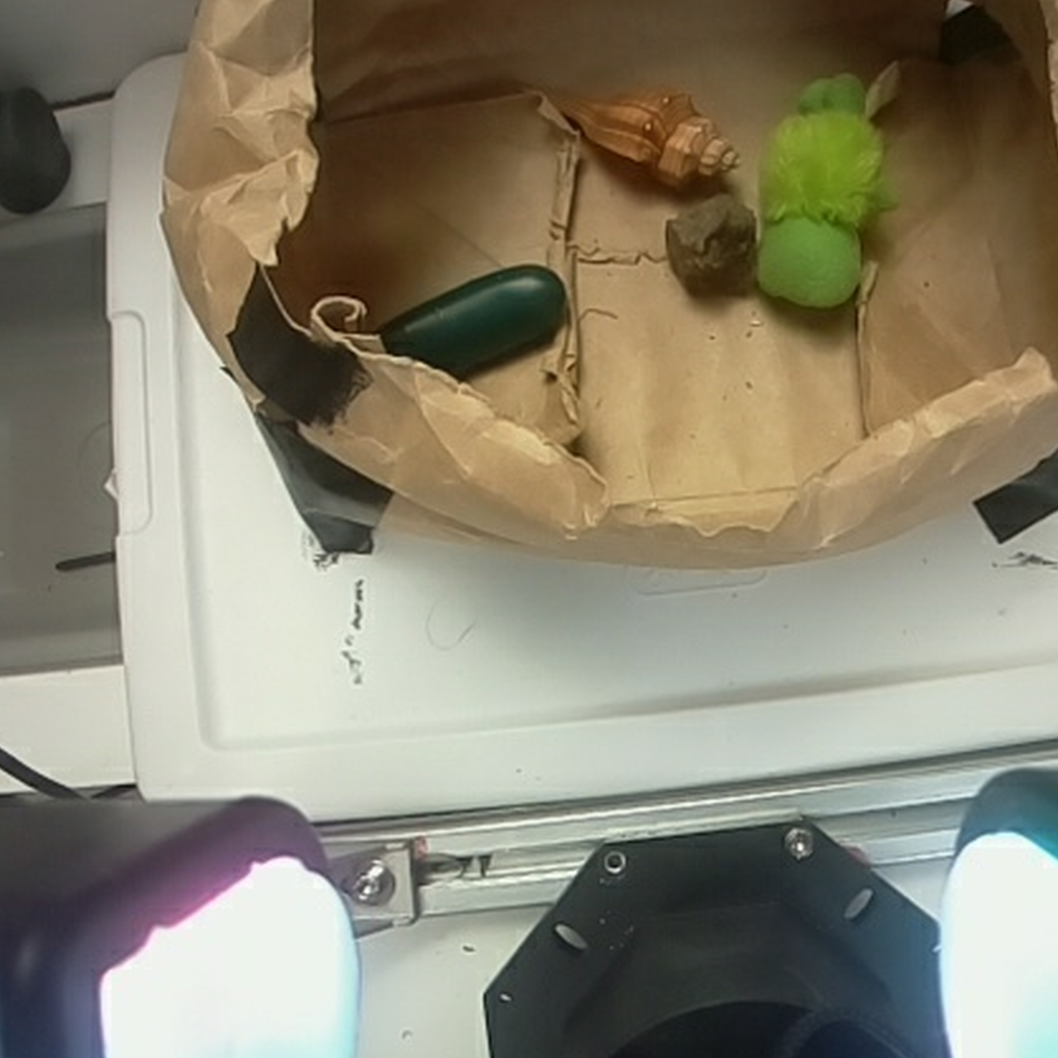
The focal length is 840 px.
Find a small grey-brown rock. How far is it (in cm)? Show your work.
Position in the image: (712, 239)
Opposite edges: (711, 198), (711, 292)
Size in pixels = 292 - 198 = 94 px
Actual size ~ 3.3 cm
Depth = focal length * actual size / size in pixels = 840 * 3.3 / 94 = 29.5 cm
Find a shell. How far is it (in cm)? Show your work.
Position in the image: (661, 132)
Opposite edges: (630, 158), (667, 92)
Size in pixels = sqrt((667 - 630)**2 + (158 - 92)**2) = 76 px
Actual size ~ 2.6 cm
Depth = focal length * actual size / size in pixels = 840 * 2.6 / 76 = 28.7 cm
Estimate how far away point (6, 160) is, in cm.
29.5
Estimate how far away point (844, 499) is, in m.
0.17
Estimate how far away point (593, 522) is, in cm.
16.9
